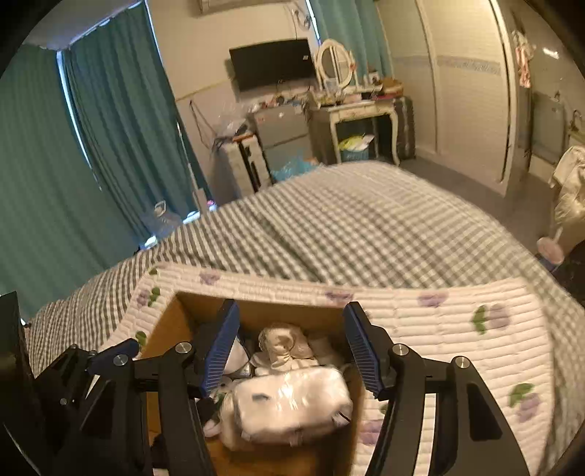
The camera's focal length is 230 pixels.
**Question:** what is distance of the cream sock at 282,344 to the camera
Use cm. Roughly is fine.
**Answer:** Approximately 22 cm.

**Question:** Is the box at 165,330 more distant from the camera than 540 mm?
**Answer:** No.

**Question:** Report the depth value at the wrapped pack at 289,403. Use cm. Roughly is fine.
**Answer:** Estimated at 13 cm.

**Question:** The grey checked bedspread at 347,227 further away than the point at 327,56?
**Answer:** No.

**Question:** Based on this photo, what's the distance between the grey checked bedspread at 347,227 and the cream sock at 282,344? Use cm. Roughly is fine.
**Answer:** About 27 cm.

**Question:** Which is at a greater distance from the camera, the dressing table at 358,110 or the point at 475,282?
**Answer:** The dressing table at 358,110 is farther.

